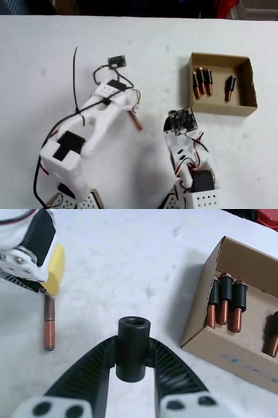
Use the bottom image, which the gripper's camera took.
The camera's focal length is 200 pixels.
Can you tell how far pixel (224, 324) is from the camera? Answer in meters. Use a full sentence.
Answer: In this image, the depth of pixel (224, 324) is roughly 0.221 m.
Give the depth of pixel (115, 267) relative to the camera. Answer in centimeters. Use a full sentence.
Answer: The estimated depth of pixel (115, 267) from the camera is 25.4 cm.
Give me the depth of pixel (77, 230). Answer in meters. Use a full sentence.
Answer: The camera sees pixel (77, 230) at a depth of 0.278 m.
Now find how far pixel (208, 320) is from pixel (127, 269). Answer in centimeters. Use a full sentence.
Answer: Measured in 3D, the distance from pixel (127, 269) to pixel (208, 320) is 11.9 cm.
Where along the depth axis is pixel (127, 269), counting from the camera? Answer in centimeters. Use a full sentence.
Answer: The estimated depth of pixel (127, 269) from the camera is 25.5 cm.
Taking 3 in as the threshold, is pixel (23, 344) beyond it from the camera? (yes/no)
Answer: Yes.
